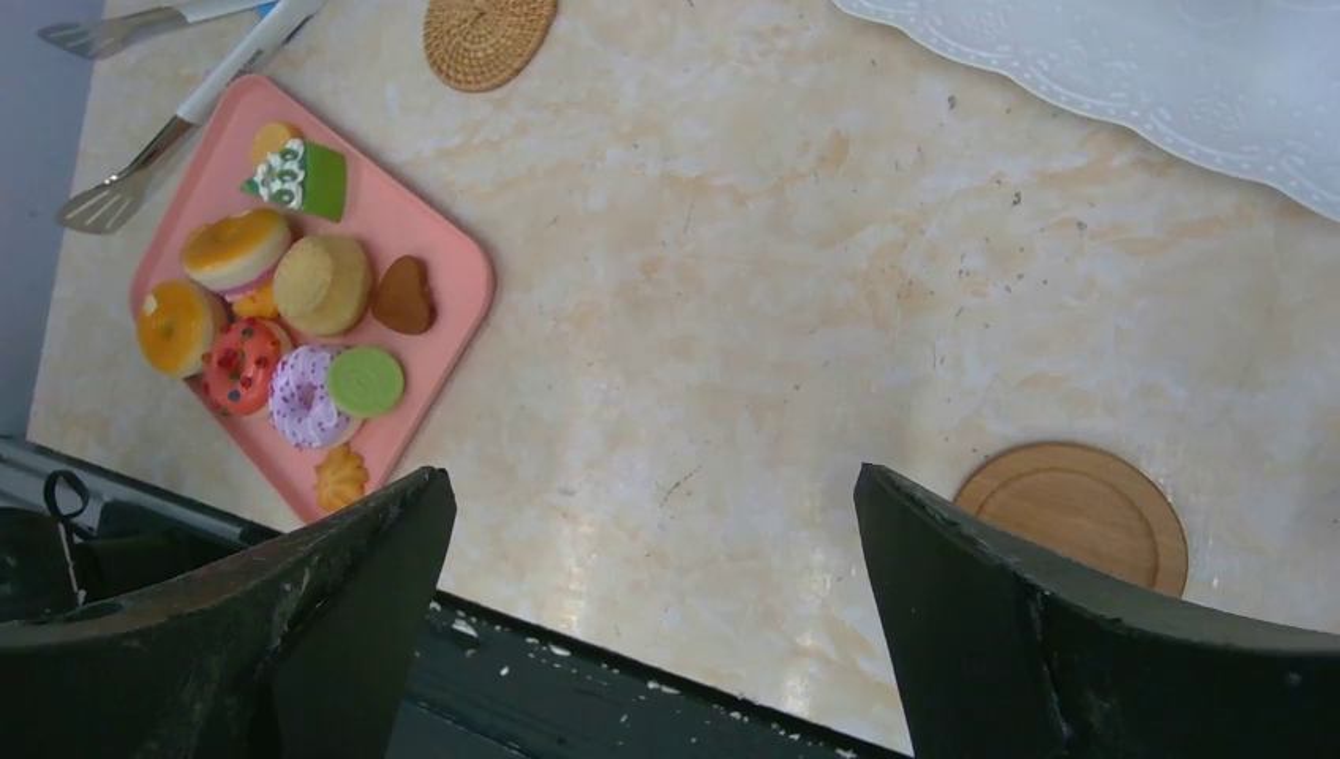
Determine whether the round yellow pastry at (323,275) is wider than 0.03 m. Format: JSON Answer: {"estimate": true}
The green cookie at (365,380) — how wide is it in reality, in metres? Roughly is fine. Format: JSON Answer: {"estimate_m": 0.04}
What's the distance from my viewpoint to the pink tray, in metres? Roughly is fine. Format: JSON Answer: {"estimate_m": 0.45}
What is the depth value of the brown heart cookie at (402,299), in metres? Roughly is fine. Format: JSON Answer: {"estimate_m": 0.43}
